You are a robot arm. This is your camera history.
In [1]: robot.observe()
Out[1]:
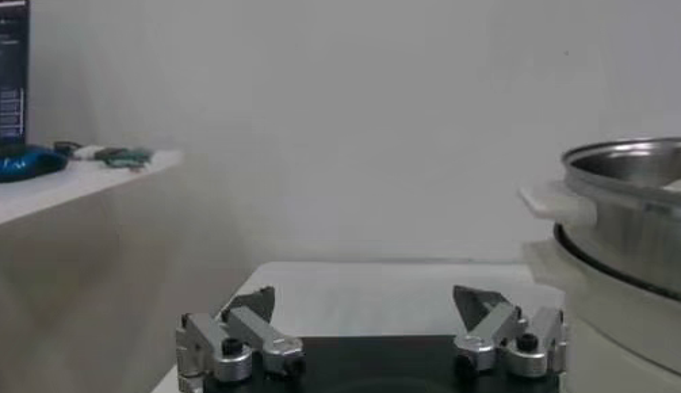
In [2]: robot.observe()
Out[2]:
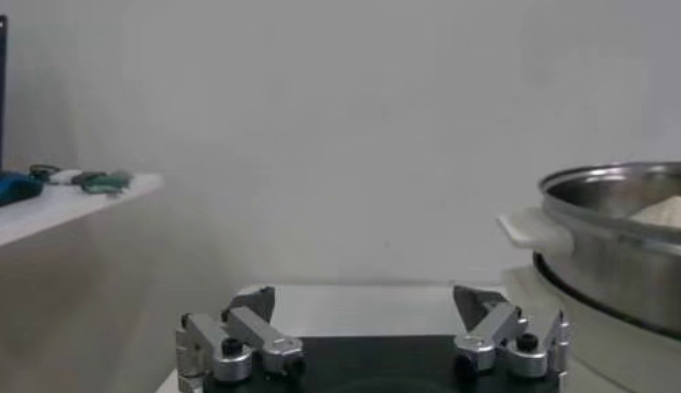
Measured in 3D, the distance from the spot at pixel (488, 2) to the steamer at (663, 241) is 47.4 centimeters.
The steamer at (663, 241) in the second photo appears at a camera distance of 27.7 centimeters.
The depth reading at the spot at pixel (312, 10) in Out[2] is 67.7 centimeters.
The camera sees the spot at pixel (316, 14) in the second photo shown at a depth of 67.7 centimeters.
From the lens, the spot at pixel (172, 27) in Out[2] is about 71.5 centimeters away.
